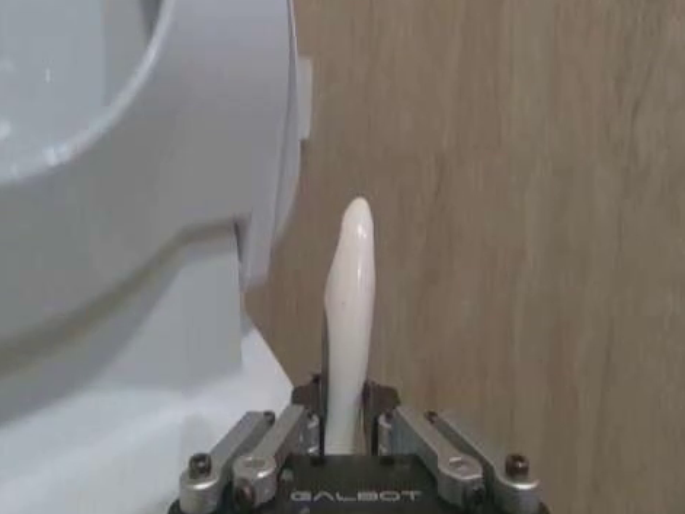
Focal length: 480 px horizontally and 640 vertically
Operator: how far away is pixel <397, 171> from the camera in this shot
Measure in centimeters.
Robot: 61.3 centimeters.
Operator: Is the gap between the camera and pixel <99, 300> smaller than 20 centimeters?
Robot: No.
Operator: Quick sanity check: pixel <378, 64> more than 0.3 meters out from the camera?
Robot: Yes.
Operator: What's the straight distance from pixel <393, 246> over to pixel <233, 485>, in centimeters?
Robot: 50.6 centimeters.
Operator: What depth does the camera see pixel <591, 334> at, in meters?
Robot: 0.495 meters.
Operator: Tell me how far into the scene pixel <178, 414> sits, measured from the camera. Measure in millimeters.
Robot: 290 millimeters.
